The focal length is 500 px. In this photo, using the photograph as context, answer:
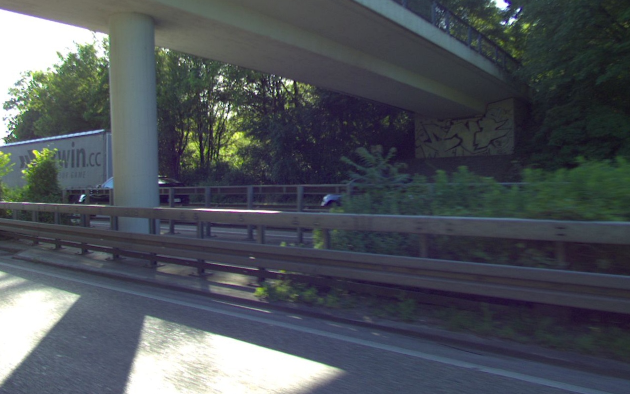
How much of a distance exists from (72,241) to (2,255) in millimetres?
2925

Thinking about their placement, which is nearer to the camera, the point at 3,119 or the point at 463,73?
the point at 463,73

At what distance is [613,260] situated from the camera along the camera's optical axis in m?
4.73

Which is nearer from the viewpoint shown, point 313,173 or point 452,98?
point 452,98

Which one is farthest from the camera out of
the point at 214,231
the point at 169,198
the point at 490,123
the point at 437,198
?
the point at 490,123

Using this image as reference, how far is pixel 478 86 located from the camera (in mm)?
23961

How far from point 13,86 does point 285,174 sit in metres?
49.7

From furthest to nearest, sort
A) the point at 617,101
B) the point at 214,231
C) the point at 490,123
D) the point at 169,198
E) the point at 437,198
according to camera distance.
the point at 490,123
the point at 617,101
the point at 214,231
the point at 169,198
the point at 437,198

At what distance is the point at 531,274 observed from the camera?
15.7ft

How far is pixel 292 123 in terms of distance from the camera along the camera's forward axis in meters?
28.3

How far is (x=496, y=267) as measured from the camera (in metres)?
4.95

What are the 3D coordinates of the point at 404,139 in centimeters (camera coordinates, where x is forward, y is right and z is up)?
(3250, 558, 357)

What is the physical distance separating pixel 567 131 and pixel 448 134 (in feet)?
26.1

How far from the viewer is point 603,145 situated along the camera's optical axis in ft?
68.8

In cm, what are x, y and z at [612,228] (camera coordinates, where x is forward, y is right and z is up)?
(462, 250, -26)

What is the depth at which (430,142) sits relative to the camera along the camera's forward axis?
29.6 m

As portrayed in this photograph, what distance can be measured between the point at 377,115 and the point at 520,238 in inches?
1060

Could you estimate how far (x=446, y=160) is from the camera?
1095 inches

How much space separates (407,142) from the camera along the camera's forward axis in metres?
32.1

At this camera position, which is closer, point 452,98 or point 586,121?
point 586,121

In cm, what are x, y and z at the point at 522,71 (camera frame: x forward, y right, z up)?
(2271, 886, 529)

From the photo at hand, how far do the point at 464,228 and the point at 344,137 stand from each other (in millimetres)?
21339

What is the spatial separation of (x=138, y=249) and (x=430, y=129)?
23751mm
